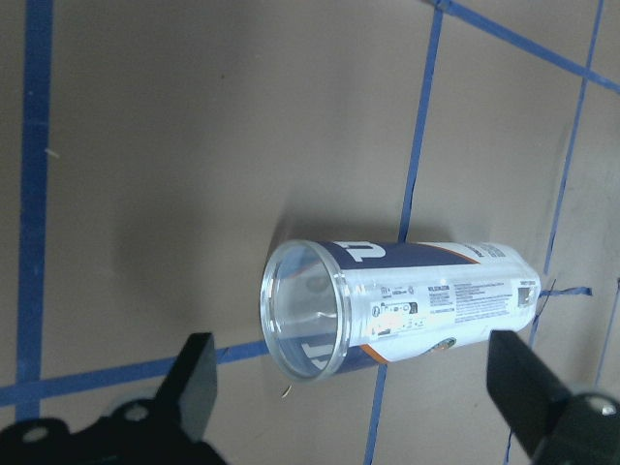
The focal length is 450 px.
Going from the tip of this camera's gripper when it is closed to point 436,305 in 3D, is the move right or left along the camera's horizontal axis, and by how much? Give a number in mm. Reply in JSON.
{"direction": "right", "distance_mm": 58}

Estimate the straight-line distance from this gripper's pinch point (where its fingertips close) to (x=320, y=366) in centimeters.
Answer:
10.4

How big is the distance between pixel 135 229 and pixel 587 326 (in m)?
0.61

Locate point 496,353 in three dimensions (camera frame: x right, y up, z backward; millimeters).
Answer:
(54, -37, -137)

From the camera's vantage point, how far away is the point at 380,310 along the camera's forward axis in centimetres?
24.2

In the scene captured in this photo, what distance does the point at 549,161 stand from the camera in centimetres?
45.6

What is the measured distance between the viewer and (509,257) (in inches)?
12.98

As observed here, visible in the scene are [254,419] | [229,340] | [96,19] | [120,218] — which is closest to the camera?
[96,19]

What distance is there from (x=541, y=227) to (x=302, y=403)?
0.32 meters

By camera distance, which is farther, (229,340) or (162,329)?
(229,340)

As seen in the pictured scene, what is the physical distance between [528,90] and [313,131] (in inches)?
9.55

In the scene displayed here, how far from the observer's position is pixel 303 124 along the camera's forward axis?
0.27 m

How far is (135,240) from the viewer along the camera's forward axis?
0.23 m

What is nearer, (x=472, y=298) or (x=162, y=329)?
(x=162, y=329)

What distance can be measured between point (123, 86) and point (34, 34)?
0.04 metres

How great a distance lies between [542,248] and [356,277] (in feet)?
1.09

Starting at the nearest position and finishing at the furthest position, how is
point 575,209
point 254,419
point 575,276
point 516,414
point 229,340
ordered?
1. point 516,414
2. point 229,340
3. point 254,419
4. point 575,209
5. point 575,276

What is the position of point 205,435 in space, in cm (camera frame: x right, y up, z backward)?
(-6.8, -12.4, -27.5)

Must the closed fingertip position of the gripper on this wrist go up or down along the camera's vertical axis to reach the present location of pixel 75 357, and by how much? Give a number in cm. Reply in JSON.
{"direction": "down", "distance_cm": 2.3}

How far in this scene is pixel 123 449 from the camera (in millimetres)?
88

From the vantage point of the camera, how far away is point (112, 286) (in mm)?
224

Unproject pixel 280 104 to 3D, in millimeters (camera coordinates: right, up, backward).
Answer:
(-22, 73, -261)

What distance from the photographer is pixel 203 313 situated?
0.26 meters

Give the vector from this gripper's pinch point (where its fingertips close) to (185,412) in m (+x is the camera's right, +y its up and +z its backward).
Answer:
(-0.045, -0.007, 0.046)

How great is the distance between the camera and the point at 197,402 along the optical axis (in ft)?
0.40

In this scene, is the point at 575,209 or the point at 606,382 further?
the point at 606,382

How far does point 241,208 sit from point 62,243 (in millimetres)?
92
